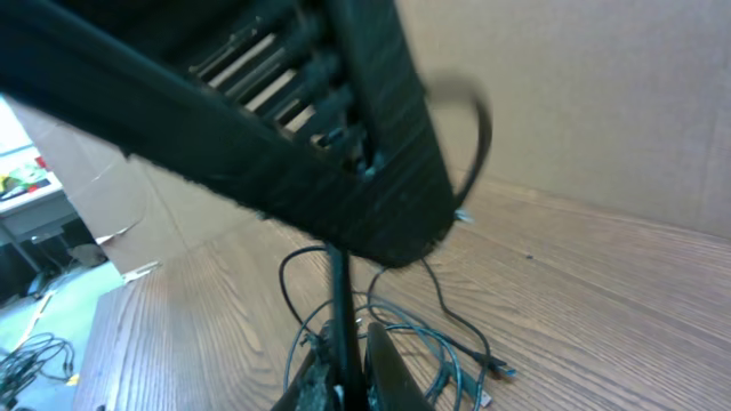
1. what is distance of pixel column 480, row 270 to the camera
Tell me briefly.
Close to 21.0 inches.
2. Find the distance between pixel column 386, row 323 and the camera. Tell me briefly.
Estimated at 19.3 inches.
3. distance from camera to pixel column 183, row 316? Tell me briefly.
Estimated at 25.7 inches.
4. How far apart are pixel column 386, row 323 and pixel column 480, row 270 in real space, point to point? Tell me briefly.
Just about 6.2 inches.
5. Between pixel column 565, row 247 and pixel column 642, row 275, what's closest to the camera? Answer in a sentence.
That would be pixel column 642, row 275.
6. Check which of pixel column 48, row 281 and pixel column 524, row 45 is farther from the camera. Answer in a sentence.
Pixel column 48, row 281, it's more distant.
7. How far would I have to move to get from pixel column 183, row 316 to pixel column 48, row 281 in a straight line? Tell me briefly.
Around 153.5 inches, point to point.
